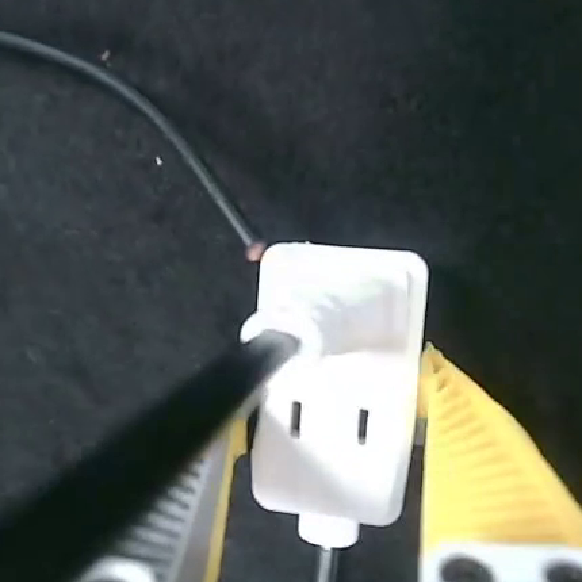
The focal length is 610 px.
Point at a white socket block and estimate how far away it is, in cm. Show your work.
Location: (333, 443)
Opposite edges: (312, 544), (340, 248)
Size in the image = √((340 - 312)² + (544 - 248)²) = 297 px
Physical size ≈ 5.4 cm
Distance from the camera = focal length · physical size / size in the image = 610 · 5.4 / 297 = 11.1 cm
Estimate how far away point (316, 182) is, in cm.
13.1
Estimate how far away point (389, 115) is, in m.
0.130
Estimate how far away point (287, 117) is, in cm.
13.1
